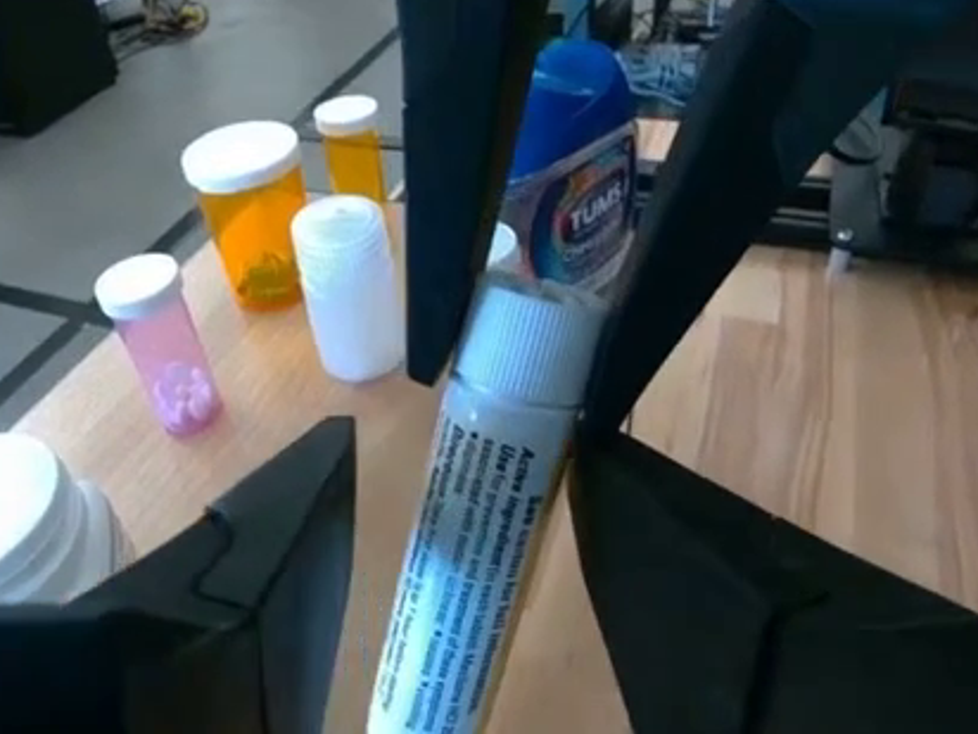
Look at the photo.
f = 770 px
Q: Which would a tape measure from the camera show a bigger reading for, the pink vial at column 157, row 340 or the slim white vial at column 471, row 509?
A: The pink vial
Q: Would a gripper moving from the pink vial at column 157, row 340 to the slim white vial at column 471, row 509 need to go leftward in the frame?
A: No
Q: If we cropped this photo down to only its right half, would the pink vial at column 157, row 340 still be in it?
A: No
